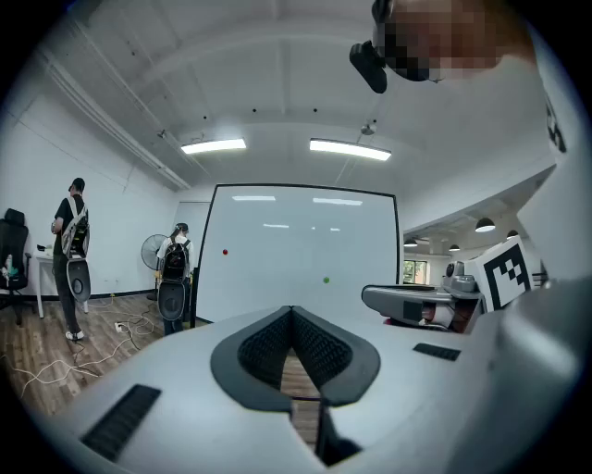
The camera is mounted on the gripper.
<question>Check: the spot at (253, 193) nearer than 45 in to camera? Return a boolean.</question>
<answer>True</answer>
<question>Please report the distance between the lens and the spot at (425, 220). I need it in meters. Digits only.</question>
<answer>2.492</answer>
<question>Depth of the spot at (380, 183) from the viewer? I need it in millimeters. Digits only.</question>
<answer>3333</answer>
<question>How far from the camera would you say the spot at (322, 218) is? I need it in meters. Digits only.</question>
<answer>0.792</answer>
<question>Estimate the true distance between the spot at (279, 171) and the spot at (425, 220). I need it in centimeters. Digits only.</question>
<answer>374.6</answer>
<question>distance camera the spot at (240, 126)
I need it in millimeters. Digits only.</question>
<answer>2251</answer>
